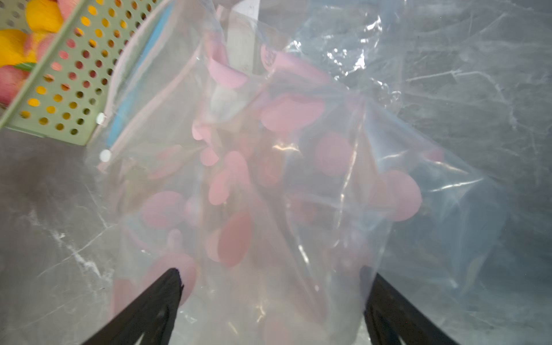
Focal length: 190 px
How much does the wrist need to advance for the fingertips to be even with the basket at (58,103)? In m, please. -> 0.172 m
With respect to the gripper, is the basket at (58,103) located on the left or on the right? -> left
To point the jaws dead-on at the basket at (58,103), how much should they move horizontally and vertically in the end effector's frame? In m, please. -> 0.253 m left, 0.050 m up
